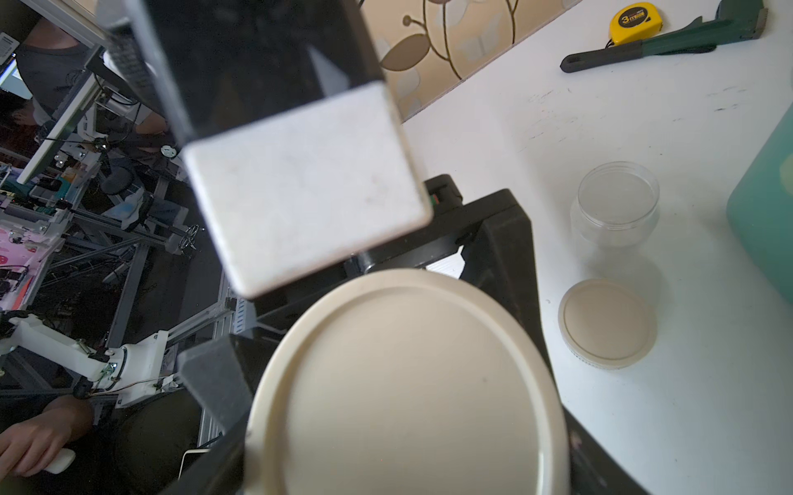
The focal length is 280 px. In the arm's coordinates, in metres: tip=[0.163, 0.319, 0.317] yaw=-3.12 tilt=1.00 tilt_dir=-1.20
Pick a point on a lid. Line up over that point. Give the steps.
Lid: pixel (607, 318)
Going straight down, the gripper lands at: (524, 390)
Offset right in the image ≈ 0.095 m
Offset up in the image ≈ 0.061 m
Image right, in the arm's axes = (cos(yaw), sin(yaw)) = (cos(-3.12), sin(-3.12)) = (-1.000, -0.022)
Image up, in the arm's axes = (-sin(yaw), cos(yaw)) = (0.022, -1.000)
Move = offset right × image right + offset up × image up = 0.095 × (-1.000, -0.022) + 0.061 × (0.022, -1.000) = (-0.094, -0.063) m
Goal = tip + move = (0.163, 0.319) + (-0.094, -0.063) = (0.069, 0.256) m
Distance to move = √((-0.094)² + (-0.063)²) = 0.113 m
Lined up to begin with (within 0.02 m)? 0.113 ≥ 0.02, so no
